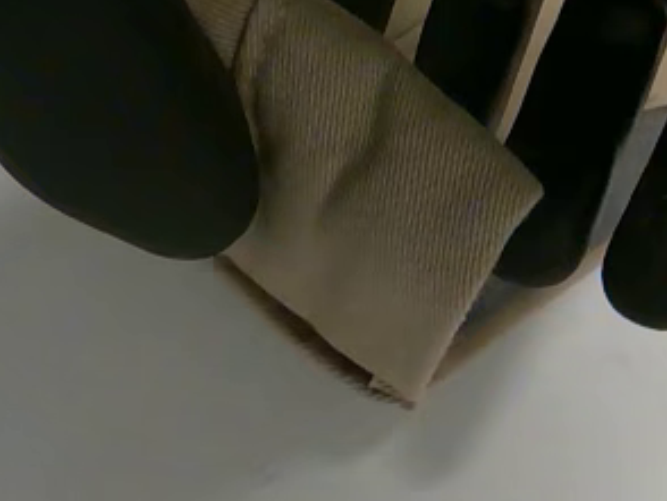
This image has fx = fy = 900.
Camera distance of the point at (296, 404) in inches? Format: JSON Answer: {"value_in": 6.3}
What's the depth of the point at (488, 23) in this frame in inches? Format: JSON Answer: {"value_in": 5.6}
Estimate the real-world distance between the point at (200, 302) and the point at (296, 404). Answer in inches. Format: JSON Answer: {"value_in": 1.0}
